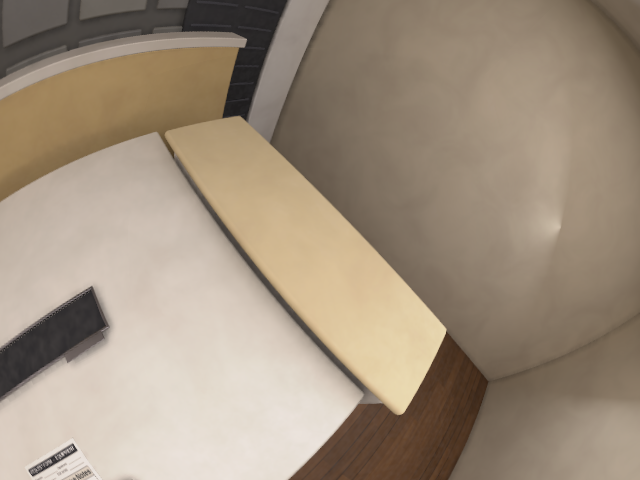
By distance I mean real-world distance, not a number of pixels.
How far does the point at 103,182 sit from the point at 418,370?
1388mm

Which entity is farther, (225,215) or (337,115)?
(337,115)

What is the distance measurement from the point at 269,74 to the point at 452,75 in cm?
137.8

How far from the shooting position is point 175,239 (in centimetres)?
73.7

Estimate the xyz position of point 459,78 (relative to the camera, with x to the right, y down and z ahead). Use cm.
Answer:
(86.5, -100.1, 110.7)

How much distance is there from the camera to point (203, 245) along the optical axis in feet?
2.534

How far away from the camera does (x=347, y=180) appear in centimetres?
204.2

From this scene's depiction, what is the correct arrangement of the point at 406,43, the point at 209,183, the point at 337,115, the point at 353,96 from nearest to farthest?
1. the point at 209,183
2. the point at 406,43
3. the point at 353,96
4. the point at 337,115

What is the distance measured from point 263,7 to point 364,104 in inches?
40.70

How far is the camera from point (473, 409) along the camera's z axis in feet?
5.152

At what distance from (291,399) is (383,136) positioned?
5.595 ft

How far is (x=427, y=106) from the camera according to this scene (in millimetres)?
1337

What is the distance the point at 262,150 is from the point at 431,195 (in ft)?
4.002

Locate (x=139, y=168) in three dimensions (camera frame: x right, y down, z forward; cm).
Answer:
(-77.6, -30.7, 81.8)

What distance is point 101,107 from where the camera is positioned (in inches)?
27.77

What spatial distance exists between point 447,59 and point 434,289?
69.67 inches

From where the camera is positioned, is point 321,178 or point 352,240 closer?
point 352,240

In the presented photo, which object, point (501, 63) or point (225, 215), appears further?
point (501, 63)

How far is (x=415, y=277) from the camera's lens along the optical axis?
78.58 inches

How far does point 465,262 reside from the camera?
162.5cm

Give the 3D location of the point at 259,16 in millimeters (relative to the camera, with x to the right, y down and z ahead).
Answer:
(-398, -1472, 1094)

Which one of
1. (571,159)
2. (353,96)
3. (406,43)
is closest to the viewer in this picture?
(571,159)

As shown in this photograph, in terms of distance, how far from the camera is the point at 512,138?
1062mm
